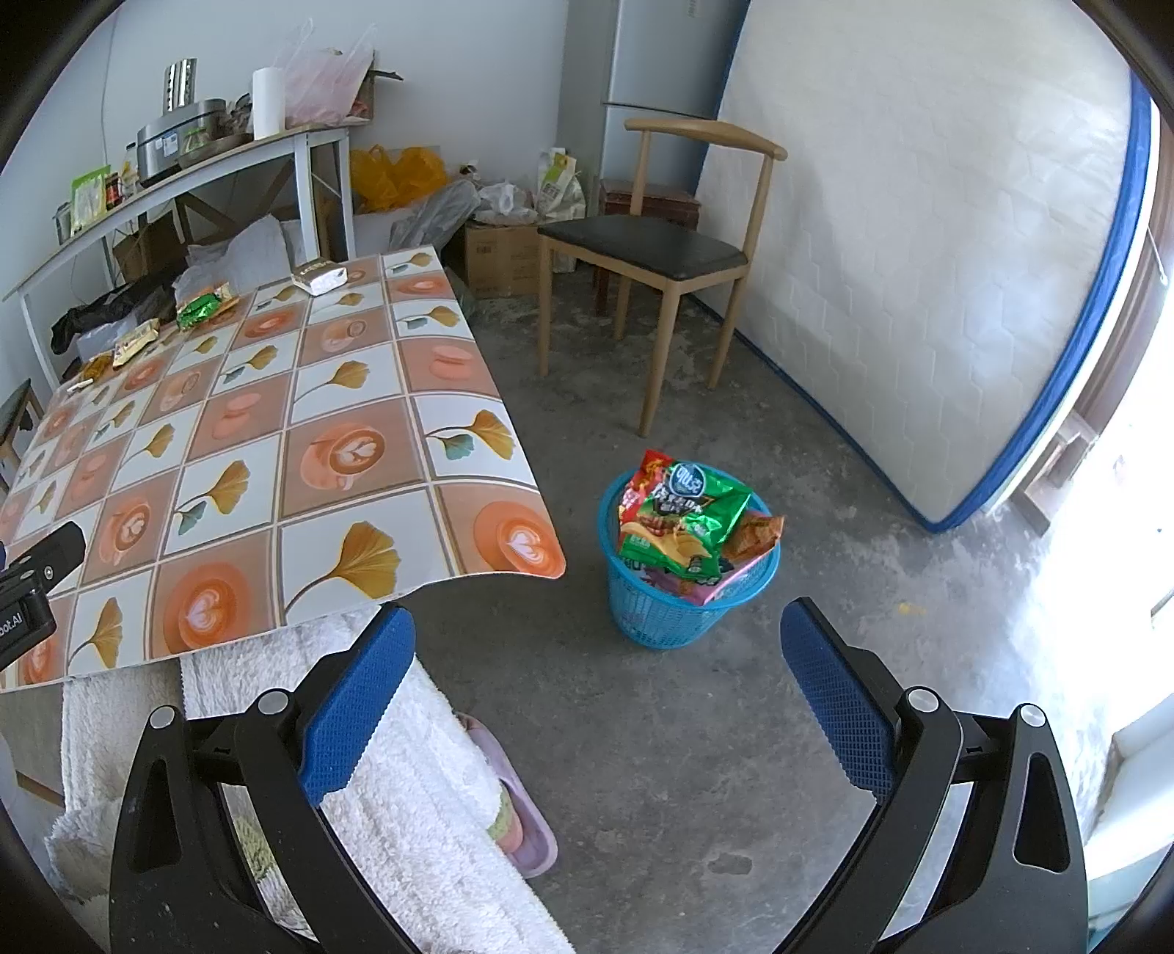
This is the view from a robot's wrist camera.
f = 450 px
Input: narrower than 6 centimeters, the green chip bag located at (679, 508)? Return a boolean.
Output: false
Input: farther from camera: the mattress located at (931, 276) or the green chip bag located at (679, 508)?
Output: mattress
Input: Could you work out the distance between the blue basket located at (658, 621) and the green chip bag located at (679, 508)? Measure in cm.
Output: 15
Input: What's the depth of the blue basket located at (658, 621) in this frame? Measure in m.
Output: 0.57
